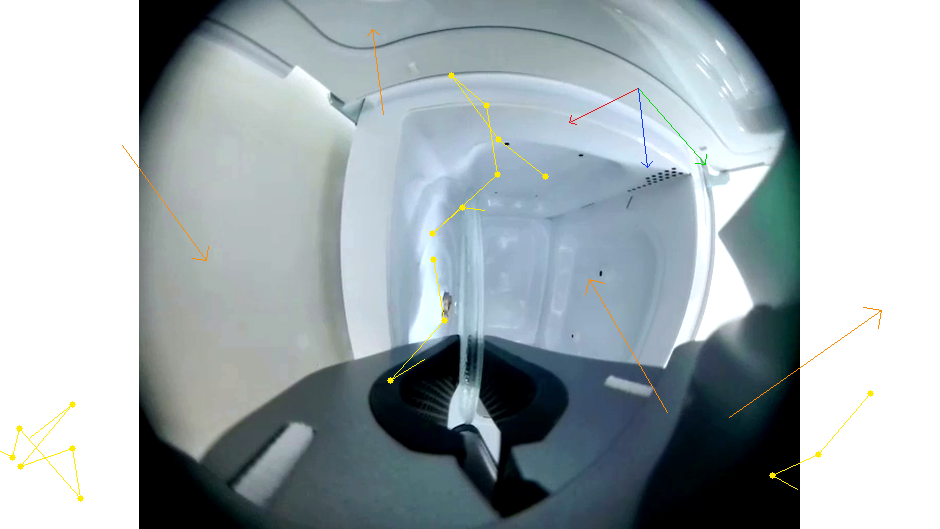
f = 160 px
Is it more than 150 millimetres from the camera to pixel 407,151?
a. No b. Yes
a
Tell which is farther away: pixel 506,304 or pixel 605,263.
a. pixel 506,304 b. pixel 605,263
a
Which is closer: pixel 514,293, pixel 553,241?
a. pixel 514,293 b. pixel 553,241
b
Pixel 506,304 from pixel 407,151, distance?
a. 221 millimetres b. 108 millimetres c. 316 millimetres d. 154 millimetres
c
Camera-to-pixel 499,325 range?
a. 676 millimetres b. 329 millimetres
b
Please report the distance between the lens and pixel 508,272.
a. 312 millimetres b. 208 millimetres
a
